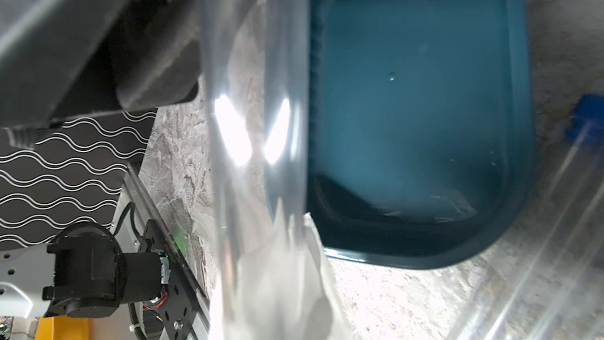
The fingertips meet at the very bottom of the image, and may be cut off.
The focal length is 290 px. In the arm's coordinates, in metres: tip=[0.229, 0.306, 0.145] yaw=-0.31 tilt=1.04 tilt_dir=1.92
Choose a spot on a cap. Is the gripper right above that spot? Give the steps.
Cap: pixel (597, 111)
Where the gripper would land: (427, 292)
Error right in the picture ≈ 0.091 m
Error up in the picture ≈ 0.082 m
Picture right, in the arm's axes = (cos(yaw), sin(yaw)) = (cos(-0.31), sin(-0.31)) = (0.952, -0.305)
Picture up, in the arm's axes = (-sin(yaw), cos(yaw)) = (0.305, 0.952)
Move = error right × picture right + error up × picture up = 0.091 × (0.952, -0.305) + 0.082 × (0.305, 0.952) = (0.112, 0.050) m
Goal = tip + move = (0.229, 0.306) + (0.112, 0.050) = (0.341, 0.356) m
Distance to move = √(0.112² + 0.050²) = 0.123 m
Lined up (within 0.02 m)? 0.123 ≥ 0.02, so no
